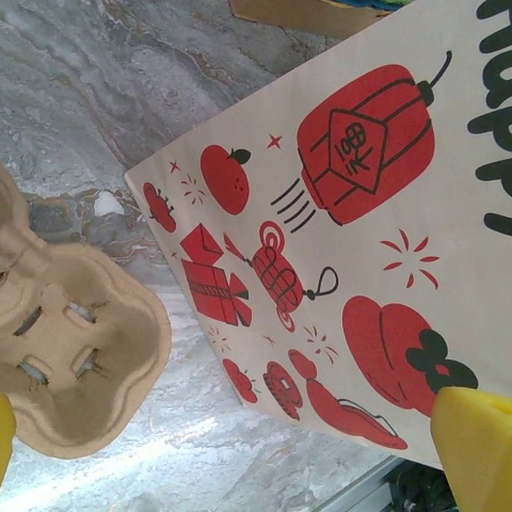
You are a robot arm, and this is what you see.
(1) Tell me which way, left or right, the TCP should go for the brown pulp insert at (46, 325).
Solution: Left
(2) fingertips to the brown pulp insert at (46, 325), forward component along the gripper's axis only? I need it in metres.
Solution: 0.147 metres
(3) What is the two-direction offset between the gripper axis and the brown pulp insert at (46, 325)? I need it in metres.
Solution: 0.108 metres to the left and 0.080 metres down
